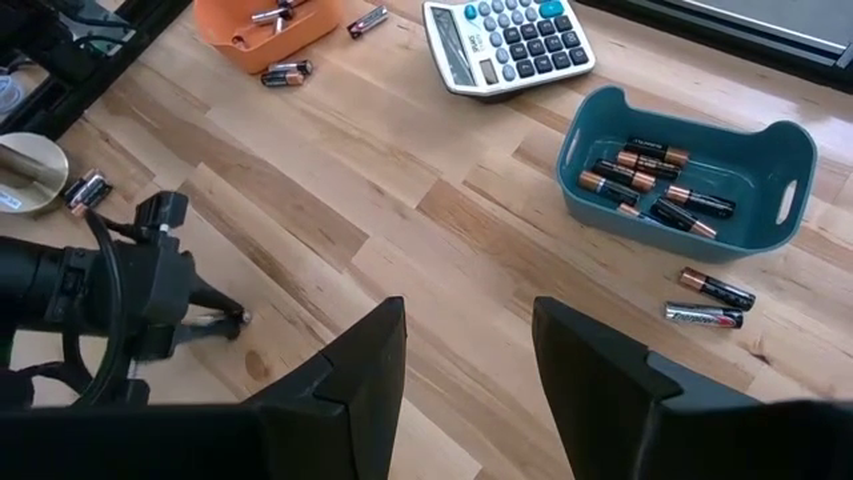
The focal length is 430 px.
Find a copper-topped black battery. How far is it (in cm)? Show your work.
Position in the image: (611, 171)
Endpoints: (595, 164), (654, 186)
Apparent size = √((654 - 595)² + (186 - 164)²) = 63 px
Physical size ≈ 4.9 cm
Distance from the camera = focal length · physical size / apparent size = 430 · 4.9 / 63 = 33.4 cm
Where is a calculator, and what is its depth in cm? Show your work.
Position in the image: (508, 44)
Endpoints: (430, 50), (589, 45)
Apparent size = √((589 - 430)² + (50 - 45)²) = 159 px
Physical size ≈ 15.0 cm
Distance from the camera = focal length · physical size / apparent size = 430 · 15.0 / 159 = 40.6 cm
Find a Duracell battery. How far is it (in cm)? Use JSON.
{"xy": [724, 292], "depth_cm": 31.0}
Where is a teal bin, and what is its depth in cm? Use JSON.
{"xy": [744, 167], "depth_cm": 33.8}
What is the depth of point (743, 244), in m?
0.321
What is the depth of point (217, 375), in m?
0.390
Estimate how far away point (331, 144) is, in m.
0.453
